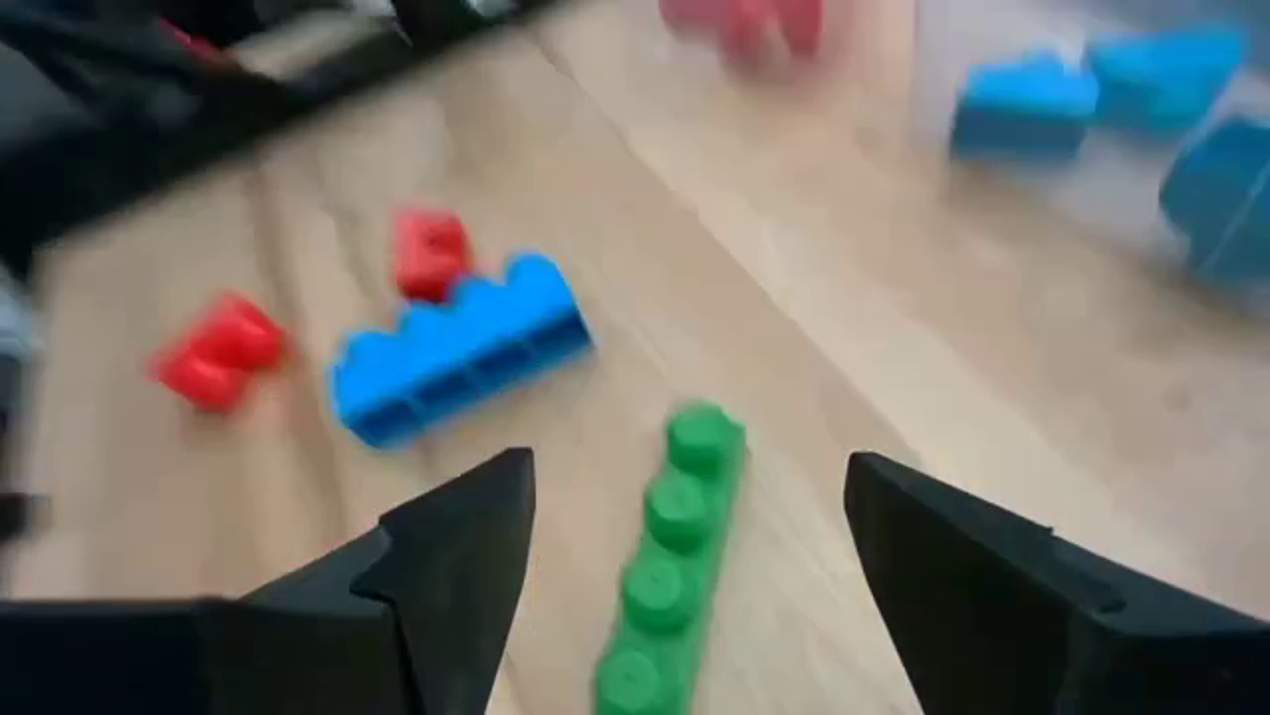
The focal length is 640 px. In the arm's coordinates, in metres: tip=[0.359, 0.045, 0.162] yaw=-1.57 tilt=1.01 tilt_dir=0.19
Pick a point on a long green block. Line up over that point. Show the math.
Long green block: pixel (671, 537)
Going straight down, the gripper lands at: (796, 661)
Error right in the image ~ -0.039 m
Error up in the image ~ 0.040 m
Image right, in the arm's axes = (cos(yaw), sin(yaw)) = (cos(-1.57), sin(-1.57)) = (0.001, -1.000)
Image up, in the arm's axes = (-sin(yaw), cos(yaw)) = (1.000, 0.001)
Move = error right * image right + error up * image up = -0.039 * (0.001, -1.000) + 0.040 * (1.000, 0.001) = (0.040, 0.039) m
Target = tip + move = (0.359, 0.045) + (0.040, 0.039) = (0.399, 0.084) m
Distance to move = sqrt(0.040**2 + 0.039**2) = 0.056 m
Lined up to begin with (within 0.02 m)? 0.056 >= 0.02, so no
